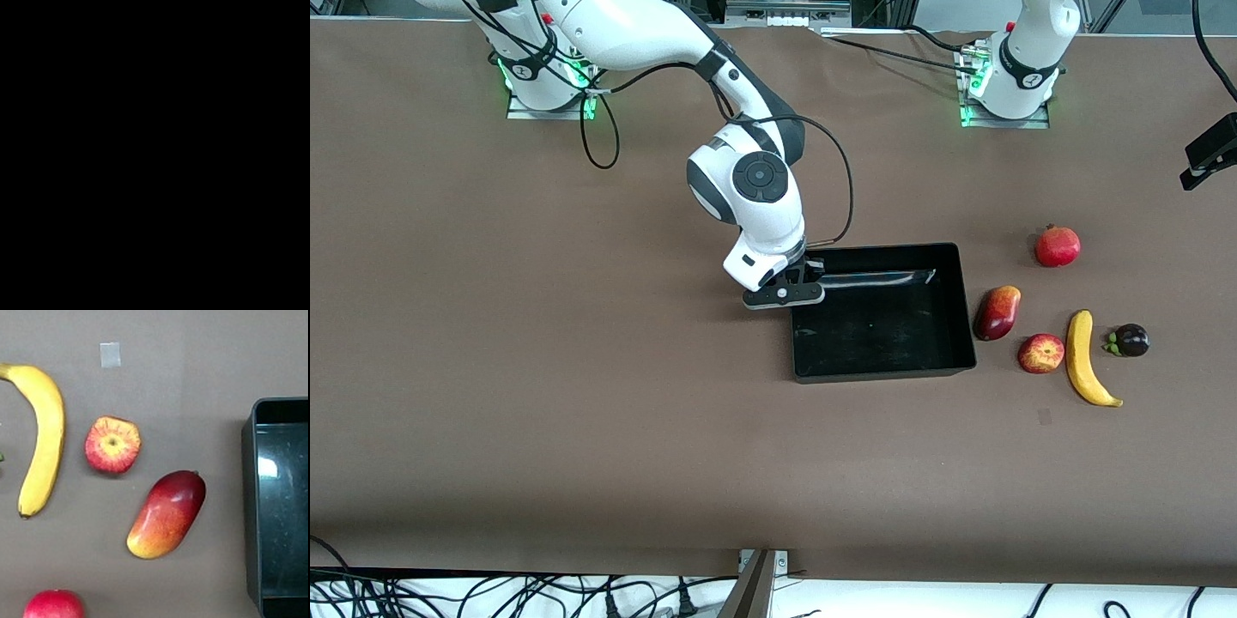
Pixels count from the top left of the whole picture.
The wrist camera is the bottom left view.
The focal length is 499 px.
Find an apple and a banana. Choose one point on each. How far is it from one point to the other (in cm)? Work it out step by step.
Apple: at (112, 443), depth ~ 56.7 cm
Banana: at (40, 439), depth ~ 59.3 cm
Offset across the image ~ 8.5 cm
Depth offset = 59.3 - 56.7 = 2.6 cm
Straight-line distance = sqrt(offset across the image**2 + depth offset**2) = sqrt(8.5**2 + 2.6**2) = 8.9 cm
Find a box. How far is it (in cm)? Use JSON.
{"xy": [253, 515], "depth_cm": 56.3}
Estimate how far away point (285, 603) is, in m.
0.625
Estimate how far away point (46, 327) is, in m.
0.616
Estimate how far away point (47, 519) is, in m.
0.636
